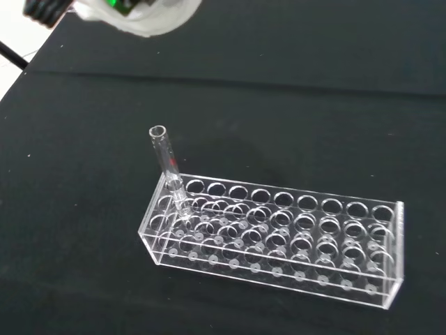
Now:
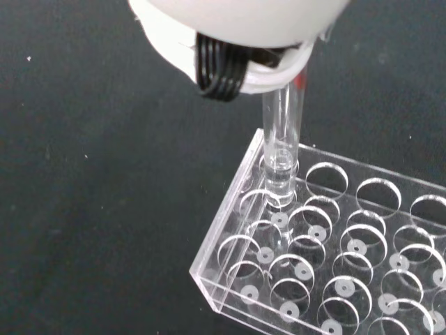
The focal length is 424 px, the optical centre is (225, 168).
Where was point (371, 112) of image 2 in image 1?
[229, 156]
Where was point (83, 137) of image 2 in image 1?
[73, 192]
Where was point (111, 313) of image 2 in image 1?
[103, 276]
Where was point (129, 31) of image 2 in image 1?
[91, 130]
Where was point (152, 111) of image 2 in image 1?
[111, 172]
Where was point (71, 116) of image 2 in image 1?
[63, 182]
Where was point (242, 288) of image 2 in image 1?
[169, 250]
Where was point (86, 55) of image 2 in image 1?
[67, 147]
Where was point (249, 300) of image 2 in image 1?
[173, 255]
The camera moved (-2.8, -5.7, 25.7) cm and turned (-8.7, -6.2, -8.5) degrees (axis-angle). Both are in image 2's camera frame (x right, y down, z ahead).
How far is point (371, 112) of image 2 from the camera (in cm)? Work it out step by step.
Same point in image 1: (229, 156)
Lens distortion: small
Without the rotation = (229, 156) rotated by (8.7, 6.2, 8.5) degrees = (282, 95)
Shift in x = 282 − 371 = -89 px
Pixels from centre = 282 − 225 = 57 px
Depth = (focal length × move right − pixels from centre × move ahead) / shift = (424 × (-2.8) − 57 × 25.7) / (-89) = (-1187.2 − 1464.9) / (-89) = -2652.1 / (-89) = 29.8 cm
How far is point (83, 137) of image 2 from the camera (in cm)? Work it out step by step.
Same point in image 1: (73, 192)
Lens distortion: small
Without the rotation = (73, 192) rotated by (8.7, 6.2, 8.5) degrees = (125, 109)
Shift in x = 125 − 83 = 42 px
Pixels from centre = 125 − 225 = -100 px
Depth = (focal length × move right − pixels from centre × move ahead) / shift = (424 × (-2.8) − (-100) × 25.7) / 42 = (-1187.2 − (-2570)) / 42 = 1382.8 / 42 = 32.9 cm
